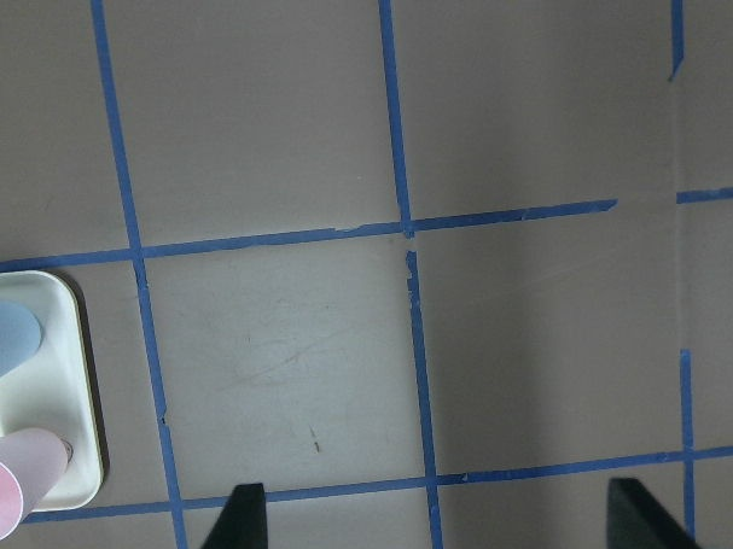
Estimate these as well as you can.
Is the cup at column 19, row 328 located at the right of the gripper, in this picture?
No

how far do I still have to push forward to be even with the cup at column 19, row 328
Approx. 30.6 centimeters

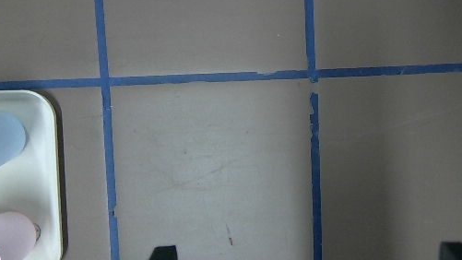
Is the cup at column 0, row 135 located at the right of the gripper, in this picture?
No

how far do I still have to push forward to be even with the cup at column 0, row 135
Approx. 28.1 centimeters

